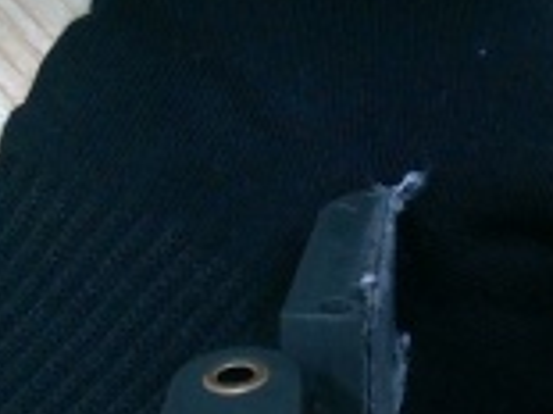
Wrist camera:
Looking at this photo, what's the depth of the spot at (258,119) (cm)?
11.6 cm.
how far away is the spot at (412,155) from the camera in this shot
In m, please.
0.108 m.
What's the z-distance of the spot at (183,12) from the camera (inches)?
5.2 in.
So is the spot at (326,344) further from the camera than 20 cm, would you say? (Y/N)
N.
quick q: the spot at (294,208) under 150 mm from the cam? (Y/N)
Y.
